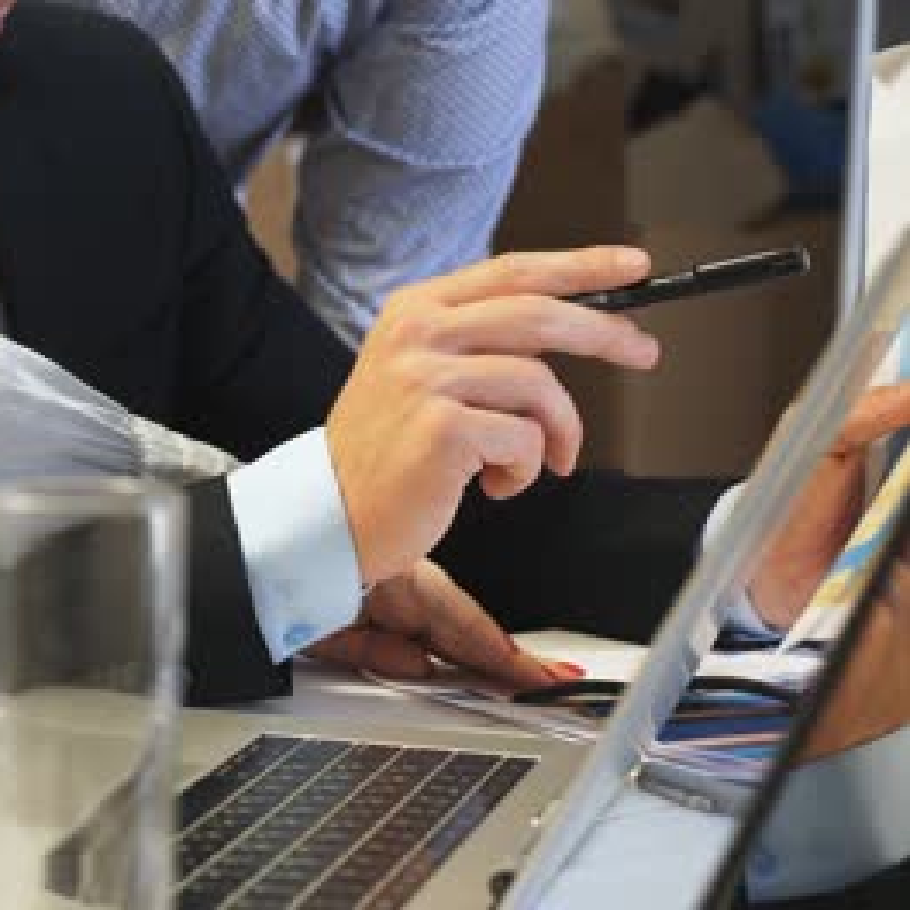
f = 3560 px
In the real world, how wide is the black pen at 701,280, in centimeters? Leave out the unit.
1.0

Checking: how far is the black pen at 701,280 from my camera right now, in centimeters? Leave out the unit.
138.4

